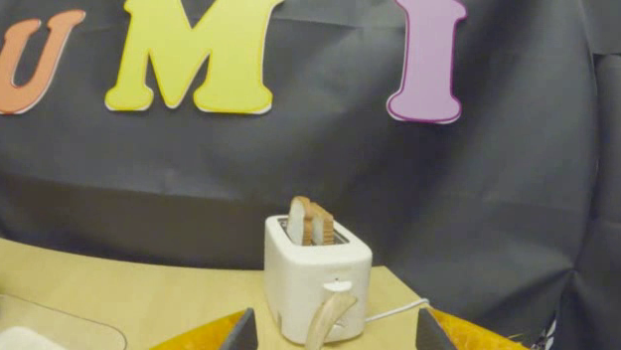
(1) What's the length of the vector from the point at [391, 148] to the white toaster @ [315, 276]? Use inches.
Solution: ~13.6 inches
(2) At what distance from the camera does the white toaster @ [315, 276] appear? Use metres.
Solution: Its depth is about 0.376 metres.
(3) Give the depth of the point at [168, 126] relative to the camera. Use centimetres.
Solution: Its depth is about 57.6 centimetres.
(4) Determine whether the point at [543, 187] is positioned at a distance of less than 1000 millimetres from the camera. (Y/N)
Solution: Y.
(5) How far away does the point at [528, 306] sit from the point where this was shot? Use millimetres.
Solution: It's about 611 millimetres away.
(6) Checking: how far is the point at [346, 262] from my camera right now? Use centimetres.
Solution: It's roughly 38.1 centimetres from the lens.
